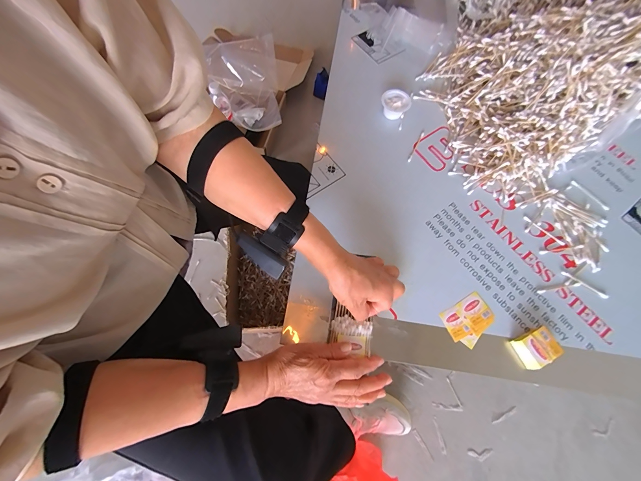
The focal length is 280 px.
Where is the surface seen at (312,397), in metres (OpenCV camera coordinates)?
(-0.010, 0.192, 0.341)

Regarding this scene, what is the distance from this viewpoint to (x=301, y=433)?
1.222ft

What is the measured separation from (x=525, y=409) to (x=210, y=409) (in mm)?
888

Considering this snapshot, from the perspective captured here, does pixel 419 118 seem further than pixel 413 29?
No

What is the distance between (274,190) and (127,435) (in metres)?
0.262

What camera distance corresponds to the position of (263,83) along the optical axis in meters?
1.012

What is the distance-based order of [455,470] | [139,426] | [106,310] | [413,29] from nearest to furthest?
[139,426], [106,310], [413,29], [455,470]

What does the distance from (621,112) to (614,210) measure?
6.32 inches

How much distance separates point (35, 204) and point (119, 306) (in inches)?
6.60

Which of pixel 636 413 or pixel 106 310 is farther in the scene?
pixel 636 413

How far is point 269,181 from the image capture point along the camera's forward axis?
0.302 meters

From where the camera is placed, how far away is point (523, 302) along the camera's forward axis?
424mm

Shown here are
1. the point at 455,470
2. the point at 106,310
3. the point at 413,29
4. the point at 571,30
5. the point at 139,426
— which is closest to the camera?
the point at 139,426

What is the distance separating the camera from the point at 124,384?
257 millimetres

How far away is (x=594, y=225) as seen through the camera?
467 mm

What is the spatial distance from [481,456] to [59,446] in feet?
3.002

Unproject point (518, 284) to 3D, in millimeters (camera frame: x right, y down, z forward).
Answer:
(308, 67, 432)

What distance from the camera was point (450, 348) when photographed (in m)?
0.396

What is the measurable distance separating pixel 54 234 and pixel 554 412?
112.0 centimetres

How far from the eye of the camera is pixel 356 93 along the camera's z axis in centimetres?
54.8

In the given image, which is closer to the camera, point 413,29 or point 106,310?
point 106,310

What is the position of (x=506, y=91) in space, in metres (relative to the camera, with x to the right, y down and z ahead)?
(0.323, -0.259, 0.484)

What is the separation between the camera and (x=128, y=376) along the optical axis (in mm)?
264
